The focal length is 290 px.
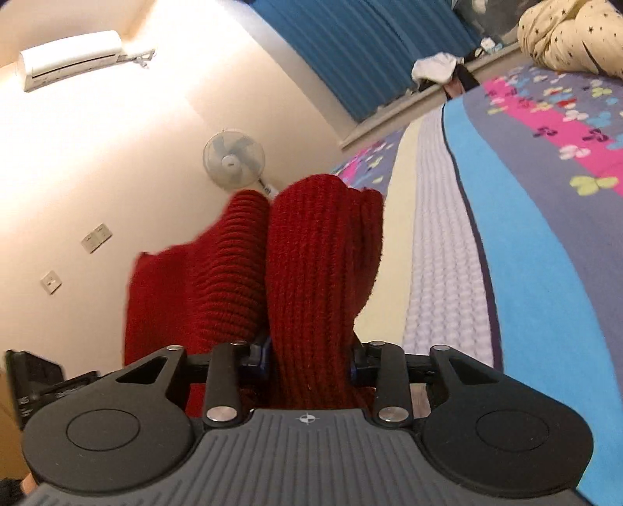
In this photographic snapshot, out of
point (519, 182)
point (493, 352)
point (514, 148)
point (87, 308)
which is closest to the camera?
point (493, 352)

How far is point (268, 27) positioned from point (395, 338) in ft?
8.771

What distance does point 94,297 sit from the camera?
1117 mm

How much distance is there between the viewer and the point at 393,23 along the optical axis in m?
1.640

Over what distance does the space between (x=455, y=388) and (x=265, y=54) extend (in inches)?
85.04

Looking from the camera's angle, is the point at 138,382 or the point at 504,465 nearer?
the point at 504,465

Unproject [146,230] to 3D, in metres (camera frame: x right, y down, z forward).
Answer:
(-0.910, -0.171, 1.455)

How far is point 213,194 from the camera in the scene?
1.918 metres

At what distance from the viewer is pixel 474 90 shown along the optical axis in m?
0.980

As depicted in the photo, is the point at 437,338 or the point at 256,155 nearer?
the point at 437,338

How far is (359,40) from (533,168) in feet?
7.246

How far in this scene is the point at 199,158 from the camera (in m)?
1.918

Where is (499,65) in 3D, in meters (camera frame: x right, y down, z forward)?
(1.122, -1.147, 1.145)

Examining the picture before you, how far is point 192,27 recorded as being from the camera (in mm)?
1572

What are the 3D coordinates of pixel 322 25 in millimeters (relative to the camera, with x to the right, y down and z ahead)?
(114, -1957, 1844)

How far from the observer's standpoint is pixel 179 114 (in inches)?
74.28

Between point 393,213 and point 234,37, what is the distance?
192.7 cm

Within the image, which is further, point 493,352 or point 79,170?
point 79,170

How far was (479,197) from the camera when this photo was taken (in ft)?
1.352

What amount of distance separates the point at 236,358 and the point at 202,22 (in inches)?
96.47

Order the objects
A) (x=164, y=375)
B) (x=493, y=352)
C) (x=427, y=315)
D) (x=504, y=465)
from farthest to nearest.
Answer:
(x=427, y=315), (x=493, y=352), (x=164, y=375), (x=504, y=465)

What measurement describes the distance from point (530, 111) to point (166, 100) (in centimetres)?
229.9

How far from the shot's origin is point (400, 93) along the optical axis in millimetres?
2025
